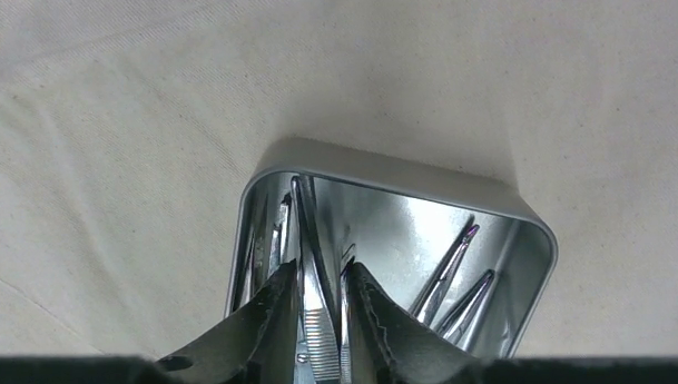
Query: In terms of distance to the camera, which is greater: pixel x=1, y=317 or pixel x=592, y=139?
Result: Pixel x=1, y=317, by depth.
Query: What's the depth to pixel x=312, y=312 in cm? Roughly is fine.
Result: Close to 17 cm.
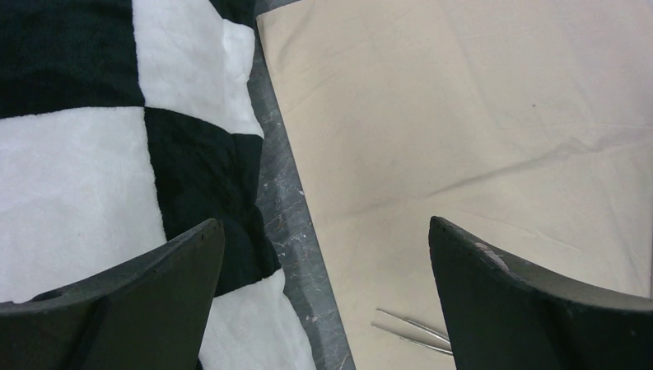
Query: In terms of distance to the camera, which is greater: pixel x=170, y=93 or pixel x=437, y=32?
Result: Pixel x=437, y=32, by depth.
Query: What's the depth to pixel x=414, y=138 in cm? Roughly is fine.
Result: Close to 43 cm.
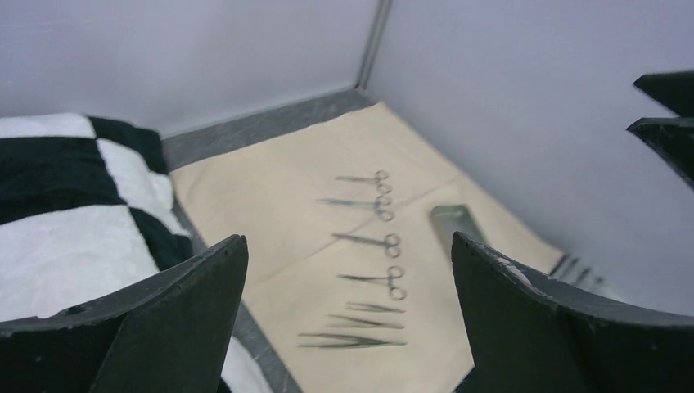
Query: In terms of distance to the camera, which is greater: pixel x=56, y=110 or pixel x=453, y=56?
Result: Pixel x=453, y=56, by depth.
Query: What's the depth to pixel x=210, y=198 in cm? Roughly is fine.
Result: Close to 66 cm.
